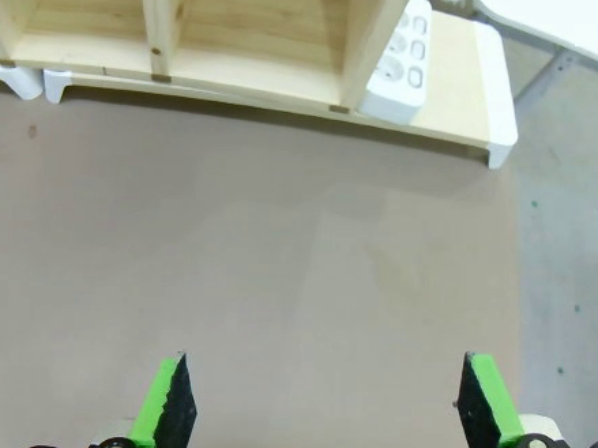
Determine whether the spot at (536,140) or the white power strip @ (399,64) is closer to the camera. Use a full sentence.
Checking the spot at (536,140) against the white power strip @ (399,64), the one with less depth is the white power strip @ (399,64).

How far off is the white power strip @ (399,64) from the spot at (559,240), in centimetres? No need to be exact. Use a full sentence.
As the crow flies, the spot at (559,240) to the white power strip @ (399,64) is 145 cm.

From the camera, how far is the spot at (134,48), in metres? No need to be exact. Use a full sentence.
Relative to the camera, the spot at (134,48) sits at a depth of 0.48 m.

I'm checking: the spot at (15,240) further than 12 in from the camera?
yes

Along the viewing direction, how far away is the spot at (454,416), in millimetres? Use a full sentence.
Along the camera's viewing axis, the spot at (454,416) is 476 mm out.

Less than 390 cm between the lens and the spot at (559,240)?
yes

